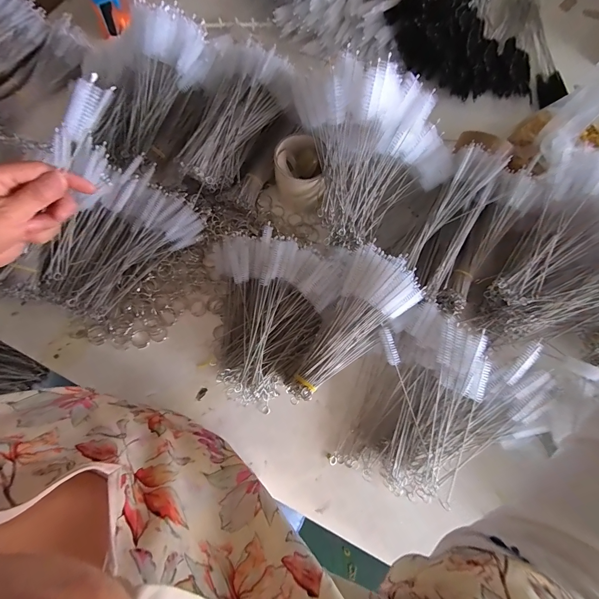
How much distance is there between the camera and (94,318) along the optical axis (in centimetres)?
43.4

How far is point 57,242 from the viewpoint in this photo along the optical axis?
0.435 m

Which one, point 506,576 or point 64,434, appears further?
point 64,434

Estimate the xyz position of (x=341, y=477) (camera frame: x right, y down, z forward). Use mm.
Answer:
(55, 232, 399)

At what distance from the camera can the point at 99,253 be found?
1.448 ft

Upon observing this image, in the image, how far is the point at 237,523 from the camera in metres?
0.229

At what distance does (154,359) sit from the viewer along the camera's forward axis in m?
0.433

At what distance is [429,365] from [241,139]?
16.42 inches

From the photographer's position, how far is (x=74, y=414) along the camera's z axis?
0.883ft

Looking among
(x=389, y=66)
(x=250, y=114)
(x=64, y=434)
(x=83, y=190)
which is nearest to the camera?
(x=64, y=434)

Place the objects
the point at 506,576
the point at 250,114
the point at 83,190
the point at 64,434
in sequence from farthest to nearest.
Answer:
the point at 250,114, the point at 83,190, the point at 64,434, the point at 506,576

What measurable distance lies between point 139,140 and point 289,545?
0.554 metres

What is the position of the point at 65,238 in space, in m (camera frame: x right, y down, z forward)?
(-0.331, -0.086, 0.434)

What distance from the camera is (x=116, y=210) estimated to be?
0.451 m

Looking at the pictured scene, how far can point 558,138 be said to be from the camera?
1.178 ft

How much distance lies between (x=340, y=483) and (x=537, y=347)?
296 mm

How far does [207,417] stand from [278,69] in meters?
0.491

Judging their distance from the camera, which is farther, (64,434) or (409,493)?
(409,493)

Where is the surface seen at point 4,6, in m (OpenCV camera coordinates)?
(-0.476, -0.472, 0.494)

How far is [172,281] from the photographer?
0.455 metres

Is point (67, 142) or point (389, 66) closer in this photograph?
point (389, 66)

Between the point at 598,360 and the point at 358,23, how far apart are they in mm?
667

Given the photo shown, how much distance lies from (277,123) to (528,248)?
40.5 cm
